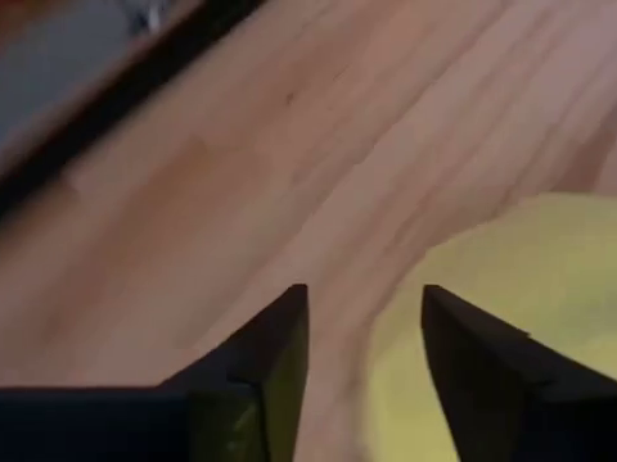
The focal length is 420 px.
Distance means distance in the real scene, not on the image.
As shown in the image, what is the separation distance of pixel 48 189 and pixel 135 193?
53 mm

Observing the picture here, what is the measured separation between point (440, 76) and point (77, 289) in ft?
0.942

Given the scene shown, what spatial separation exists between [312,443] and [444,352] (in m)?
0.189

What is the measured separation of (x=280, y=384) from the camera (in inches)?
2.80

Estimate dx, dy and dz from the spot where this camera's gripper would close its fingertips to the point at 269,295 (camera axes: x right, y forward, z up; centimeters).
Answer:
(-4.2, 15.6, -2.1)

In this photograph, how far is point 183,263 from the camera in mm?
266

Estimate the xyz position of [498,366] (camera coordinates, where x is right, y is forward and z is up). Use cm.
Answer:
(3.1, 6.6, -2.2)

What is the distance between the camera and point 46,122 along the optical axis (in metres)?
0.269

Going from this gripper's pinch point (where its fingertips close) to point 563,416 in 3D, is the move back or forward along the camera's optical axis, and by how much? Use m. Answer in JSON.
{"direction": "back", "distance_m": 0.058}

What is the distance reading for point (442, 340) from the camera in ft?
0.293

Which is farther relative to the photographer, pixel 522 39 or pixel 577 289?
pixel 522 39

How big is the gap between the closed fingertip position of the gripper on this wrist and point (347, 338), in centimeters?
16.0

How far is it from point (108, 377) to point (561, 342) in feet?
0.933

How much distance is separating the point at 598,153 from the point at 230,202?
0.277m

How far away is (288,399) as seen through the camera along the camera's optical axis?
7.8 centimetres

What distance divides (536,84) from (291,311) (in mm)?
319

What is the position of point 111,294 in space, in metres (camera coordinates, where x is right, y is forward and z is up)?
(-0.119, 0.260, -0.039)

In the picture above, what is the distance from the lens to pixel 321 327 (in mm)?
262

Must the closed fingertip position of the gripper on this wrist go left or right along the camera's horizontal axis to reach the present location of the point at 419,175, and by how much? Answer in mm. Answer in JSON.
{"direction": "right", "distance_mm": 61}

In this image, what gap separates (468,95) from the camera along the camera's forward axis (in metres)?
0.306

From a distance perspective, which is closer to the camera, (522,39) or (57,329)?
(57,329)

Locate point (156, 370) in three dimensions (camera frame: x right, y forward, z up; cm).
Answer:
(-9.0, 25.1, -8.3)

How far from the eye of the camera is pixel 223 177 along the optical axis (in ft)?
0.919

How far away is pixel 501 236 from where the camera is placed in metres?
0.278
